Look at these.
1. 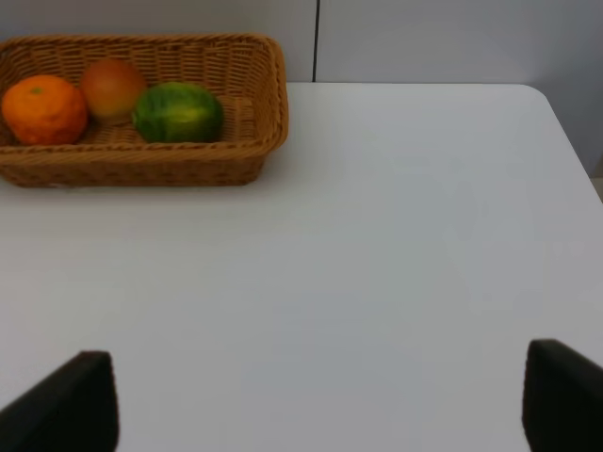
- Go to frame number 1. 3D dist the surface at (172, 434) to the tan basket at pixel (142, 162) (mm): 223
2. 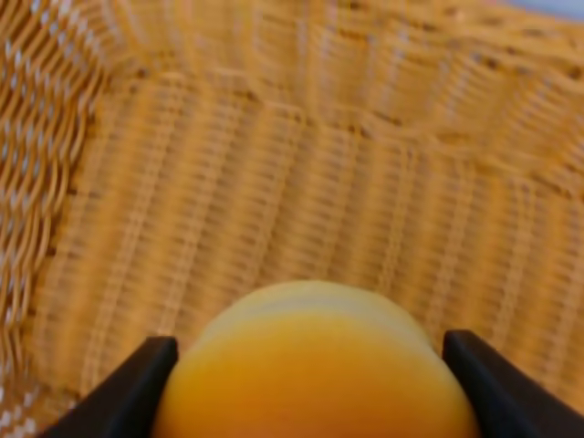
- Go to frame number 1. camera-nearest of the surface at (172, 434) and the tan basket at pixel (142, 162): surface at (172, 434)
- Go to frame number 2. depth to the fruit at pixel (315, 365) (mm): 85
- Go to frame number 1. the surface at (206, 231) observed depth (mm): 506
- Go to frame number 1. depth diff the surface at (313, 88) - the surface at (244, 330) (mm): 238
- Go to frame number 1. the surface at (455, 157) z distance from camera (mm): 587
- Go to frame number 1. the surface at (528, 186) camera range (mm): 559
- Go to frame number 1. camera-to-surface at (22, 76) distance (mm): 599
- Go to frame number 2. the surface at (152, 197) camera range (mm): 213
